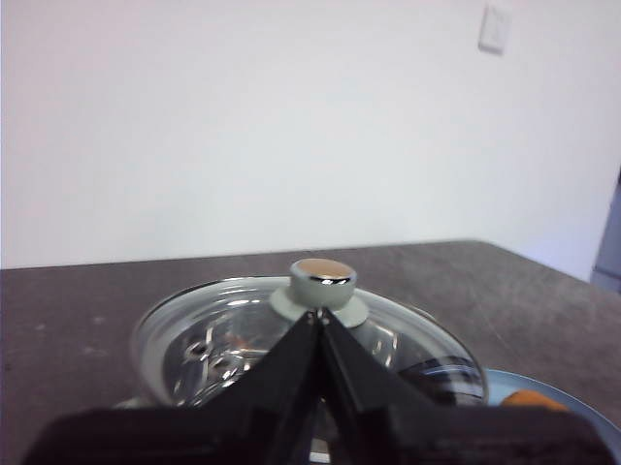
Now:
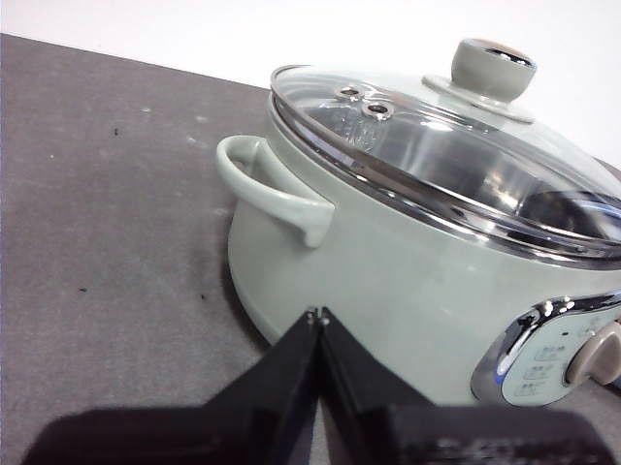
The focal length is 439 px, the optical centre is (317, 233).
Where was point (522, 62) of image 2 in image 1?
[343, 281]
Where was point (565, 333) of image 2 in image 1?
out of view
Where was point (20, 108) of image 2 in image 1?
out of view
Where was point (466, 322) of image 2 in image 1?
out of view
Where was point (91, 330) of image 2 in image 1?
out of view
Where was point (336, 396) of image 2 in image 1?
on the gripper
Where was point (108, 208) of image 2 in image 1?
out of view
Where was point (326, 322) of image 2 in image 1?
on the gripper
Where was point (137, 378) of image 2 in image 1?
out of view
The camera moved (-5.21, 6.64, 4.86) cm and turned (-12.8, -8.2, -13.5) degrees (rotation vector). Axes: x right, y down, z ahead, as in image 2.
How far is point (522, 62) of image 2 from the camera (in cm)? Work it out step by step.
Match in image 1: (343, 281)
Lens distortion: small
Without the rotation = (343, 281) rotated by (12.8, 8.2, 13.5) degrees = (406, 196)
Parallax in y = 196 - 62 = 134 px
Pixels from centre = 196 - 233 = -37 px
Depth = (focal length · move down - pixels from centre · move ahead) / parallax = (439 · 6.64 - (-37) · 4.86) / 134 = (2914.96 - (-179.82)) / 134 = 3094.78 / 134 = 23.1 cm
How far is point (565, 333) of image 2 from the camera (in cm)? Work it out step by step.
Match in image 1: out of view, so can't triangulate
Depth ≈ 21.3 cm
